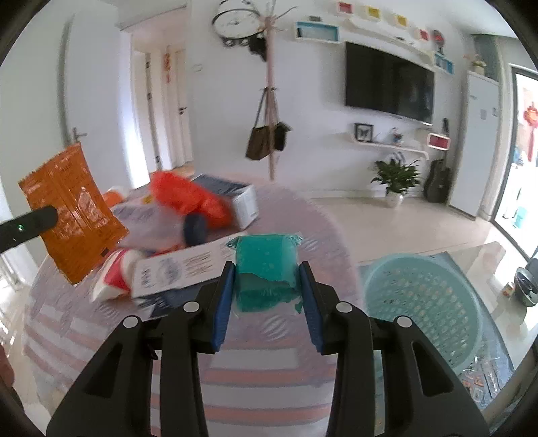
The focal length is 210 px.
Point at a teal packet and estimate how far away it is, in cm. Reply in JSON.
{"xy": [266, 260], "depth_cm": 10.6}
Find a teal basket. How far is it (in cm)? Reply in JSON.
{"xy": [415, 287], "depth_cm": 33.7}
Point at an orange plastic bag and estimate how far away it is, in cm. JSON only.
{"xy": [174, 192], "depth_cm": 21.0}
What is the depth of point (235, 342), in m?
0.15
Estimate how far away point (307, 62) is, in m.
1.29
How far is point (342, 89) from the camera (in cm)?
141.0
